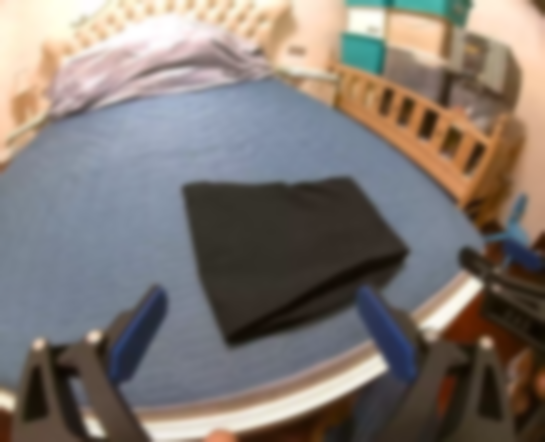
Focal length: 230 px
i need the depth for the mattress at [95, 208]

36.5 centimeters

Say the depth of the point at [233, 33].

114.4 centimeters

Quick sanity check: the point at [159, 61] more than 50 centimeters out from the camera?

yes

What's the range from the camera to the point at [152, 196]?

40.4 centimeters

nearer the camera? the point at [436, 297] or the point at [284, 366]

the point at [284, 366]

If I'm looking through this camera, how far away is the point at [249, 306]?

25.6 centimeters

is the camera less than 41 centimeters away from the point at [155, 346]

yes

